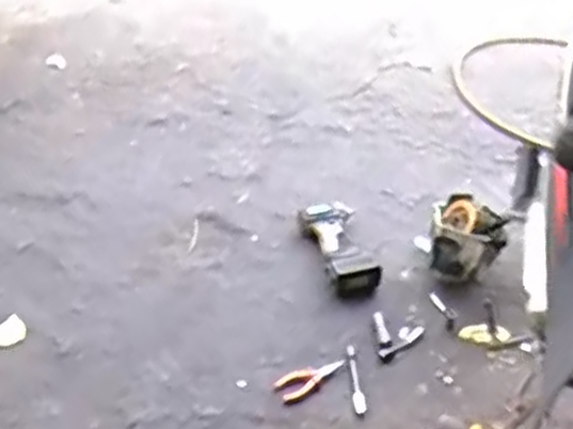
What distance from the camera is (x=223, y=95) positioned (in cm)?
235.5

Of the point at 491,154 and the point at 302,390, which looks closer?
the point at 302,390

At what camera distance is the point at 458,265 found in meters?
1.81

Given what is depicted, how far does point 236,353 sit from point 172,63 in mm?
1093

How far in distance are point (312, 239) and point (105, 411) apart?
64.8cm

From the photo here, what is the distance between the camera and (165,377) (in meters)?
1.67

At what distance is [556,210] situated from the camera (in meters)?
1.31

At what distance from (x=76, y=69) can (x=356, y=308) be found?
1.32m

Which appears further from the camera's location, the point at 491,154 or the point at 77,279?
the point at 491,154

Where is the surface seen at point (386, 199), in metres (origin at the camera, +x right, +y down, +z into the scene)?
(0.257, -0.040, 2.128)

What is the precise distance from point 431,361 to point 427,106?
0.92 meters

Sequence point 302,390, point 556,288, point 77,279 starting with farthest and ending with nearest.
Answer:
point 77,279
point 302,390
point 556,288

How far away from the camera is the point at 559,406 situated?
173.9 centimetres

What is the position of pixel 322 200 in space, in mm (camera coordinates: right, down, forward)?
(93, -37, 2120)

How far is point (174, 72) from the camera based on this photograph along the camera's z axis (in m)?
2.44

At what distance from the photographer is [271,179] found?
2146mm

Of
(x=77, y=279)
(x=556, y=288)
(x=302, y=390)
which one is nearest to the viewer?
(x=556, y=288)

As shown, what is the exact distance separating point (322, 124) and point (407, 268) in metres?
0.58

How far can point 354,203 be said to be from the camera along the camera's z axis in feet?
6.91

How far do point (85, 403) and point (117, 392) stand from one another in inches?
2.61

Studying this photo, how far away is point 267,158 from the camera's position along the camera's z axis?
2.19m

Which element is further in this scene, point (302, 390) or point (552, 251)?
point (302, 390)

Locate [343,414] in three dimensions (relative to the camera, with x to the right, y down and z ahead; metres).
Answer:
(0.112, 0.397, 1.635)
